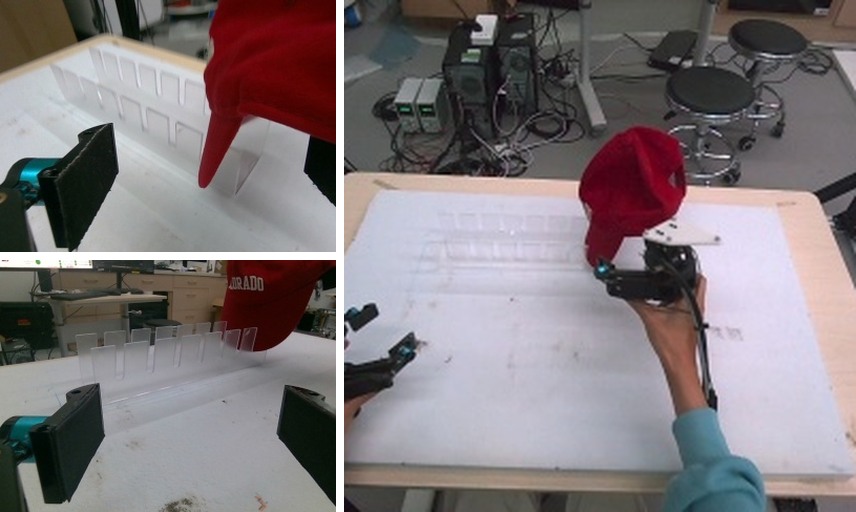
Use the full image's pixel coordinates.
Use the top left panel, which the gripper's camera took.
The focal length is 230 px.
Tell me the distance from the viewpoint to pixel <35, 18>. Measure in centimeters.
164.3 cm
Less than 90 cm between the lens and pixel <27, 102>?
Yes
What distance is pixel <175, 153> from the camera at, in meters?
0.245 m
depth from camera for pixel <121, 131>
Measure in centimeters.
30.4 cm
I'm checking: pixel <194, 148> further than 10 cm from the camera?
Yes
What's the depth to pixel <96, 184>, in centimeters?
8.5 cm
